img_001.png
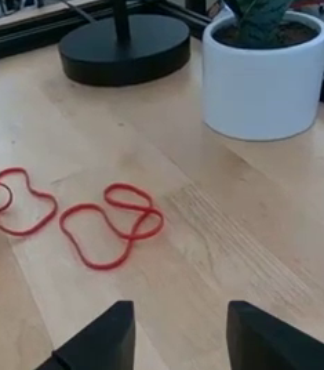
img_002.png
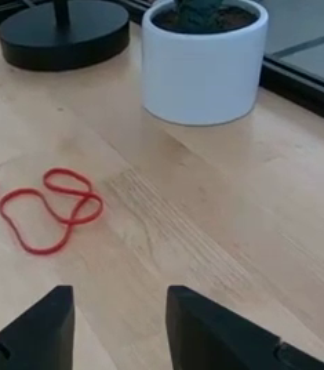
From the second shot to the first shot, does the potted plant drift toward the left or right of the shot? right
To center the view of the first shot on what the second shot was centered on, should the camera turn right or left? right
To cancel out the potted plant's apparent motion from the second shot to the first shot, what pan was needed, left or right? right
